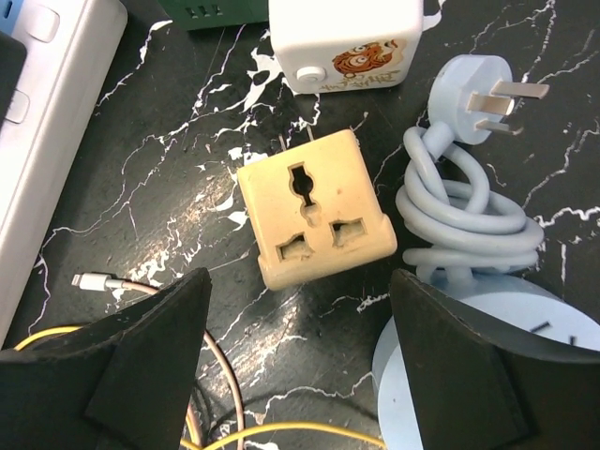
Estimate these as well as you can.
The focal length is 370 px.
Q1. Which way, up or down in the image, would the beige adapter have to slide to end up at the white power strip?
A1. up

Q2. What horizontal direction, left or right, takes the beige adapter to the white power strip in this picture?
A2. left

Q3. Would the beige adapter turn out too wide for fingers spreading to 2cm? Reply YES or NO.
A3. YES

